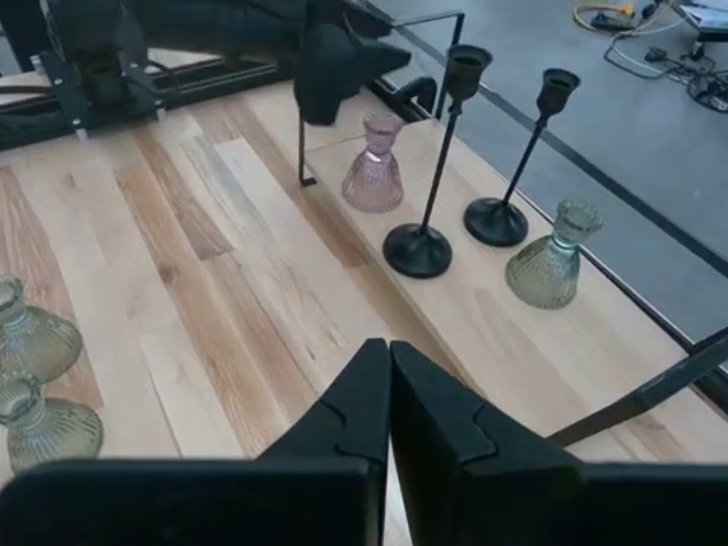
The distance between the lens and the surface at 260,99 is 0.738 metres.
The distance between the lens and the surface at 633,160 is 2.263 metres.
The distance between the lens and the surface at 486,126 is 2.331 metres.
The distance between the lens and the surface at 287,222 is 0.578 metres.
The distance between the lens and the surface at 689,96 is 2.699 metres.
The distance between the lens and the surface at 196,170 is 0.622 metres.
